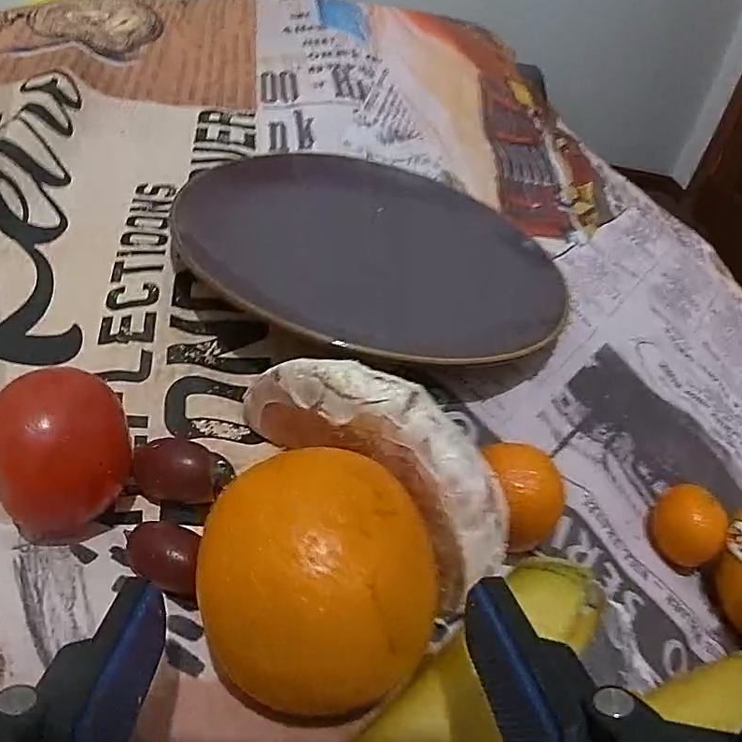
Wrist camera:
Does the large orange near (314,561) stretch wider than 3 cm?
yes

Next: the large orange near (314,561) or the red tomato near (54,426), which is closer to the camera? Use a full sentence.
Comparing how far the large orange near (314,561) and the red tomato near (54,426) are from the camera, the nearer is the large orange.

